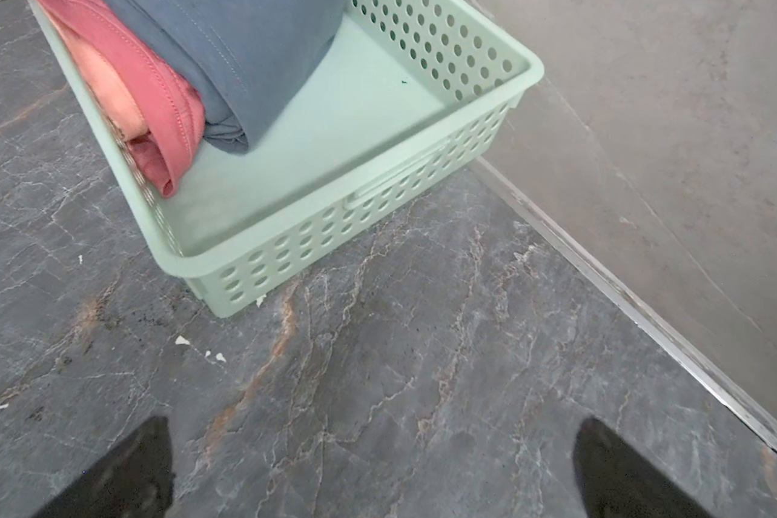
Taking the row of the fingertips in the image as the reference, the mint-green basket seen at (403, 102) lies above it.
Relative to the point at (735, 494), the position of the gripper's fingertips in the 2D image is higher.
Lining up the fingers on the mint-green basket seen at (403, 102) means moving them 1.1 inches right and 0.0 inches up.
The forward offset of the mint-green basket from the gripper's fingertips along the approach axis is 11.5 inches.
